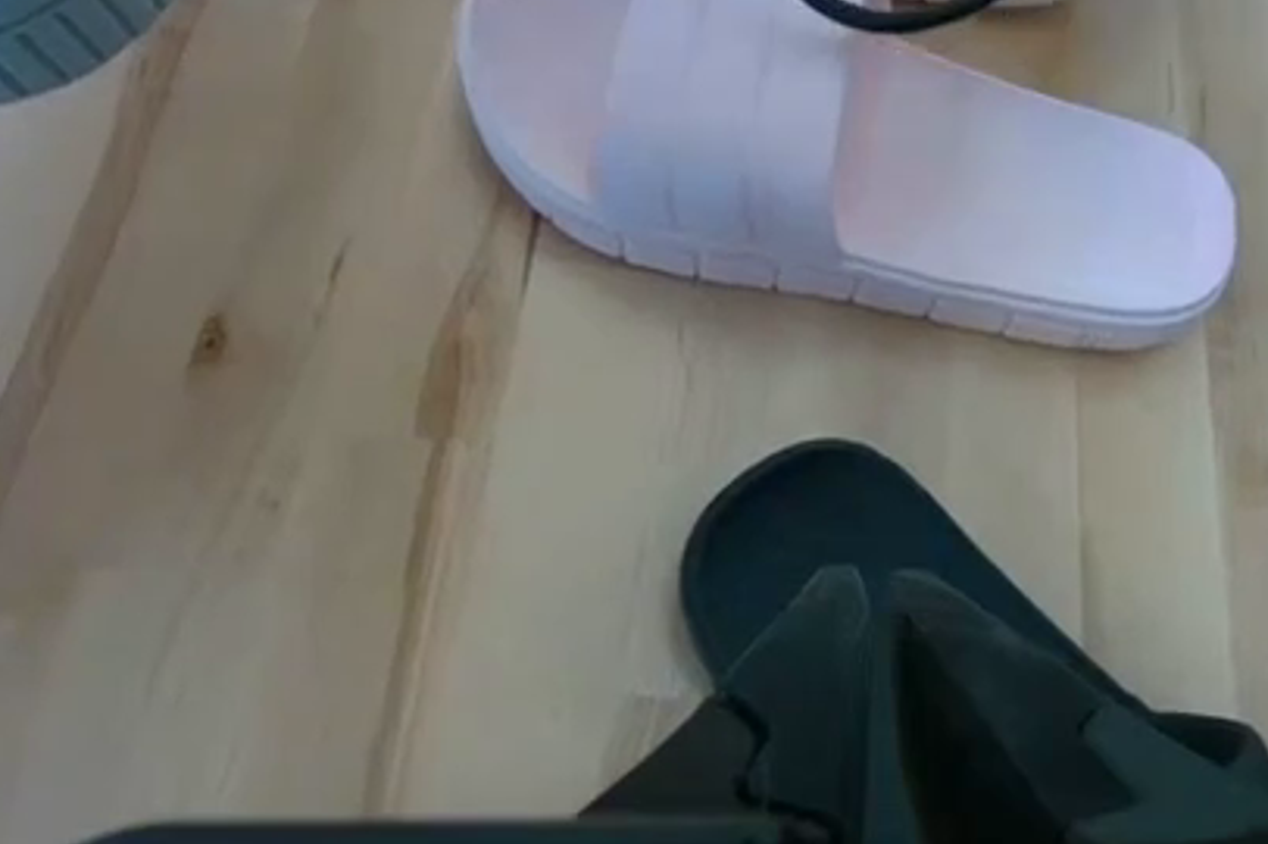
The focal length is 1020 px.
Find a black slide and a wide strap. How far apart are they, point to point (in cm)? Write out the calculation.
Black slide: at (822, 507), depth: about 27.1 cm
Wide strap: at (732, 76), depth: about 30.8 cm
Difference across the image: about 13.1 cm
Depth difference = 30.8 - 27.1 = 3.7 cm
Distance = sqrt(difference across the image^2 + depth difference^2) = sqrt(13.1^2 + 3.7^2) = 13.6 cm
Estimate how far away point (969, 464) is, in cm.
30.8
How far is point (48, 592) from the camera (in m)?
0.256
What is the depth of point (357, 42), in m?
0.333
